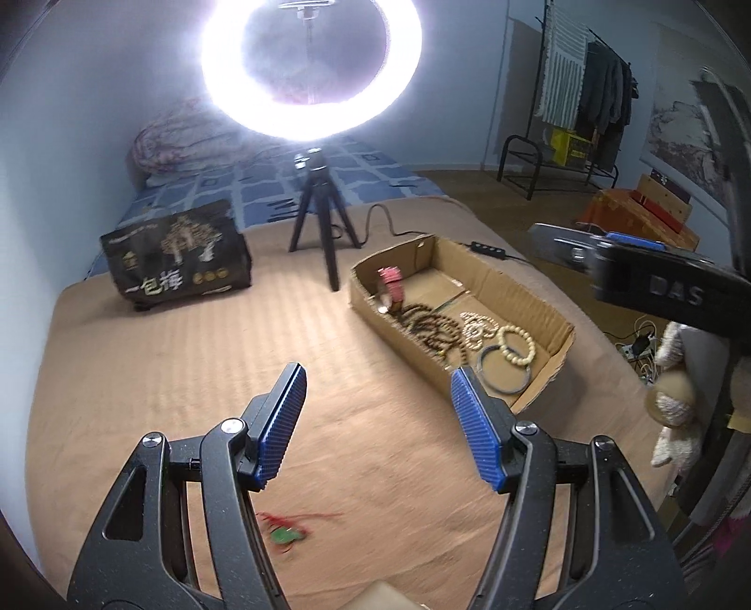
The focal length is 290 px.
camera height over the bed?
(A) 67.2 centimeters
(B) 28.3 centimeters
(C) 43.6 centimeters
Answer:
(B)
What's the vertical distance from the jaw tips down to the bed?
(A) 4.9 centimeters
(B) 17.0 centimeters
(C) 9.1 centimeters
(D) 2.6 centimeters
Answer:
(B)
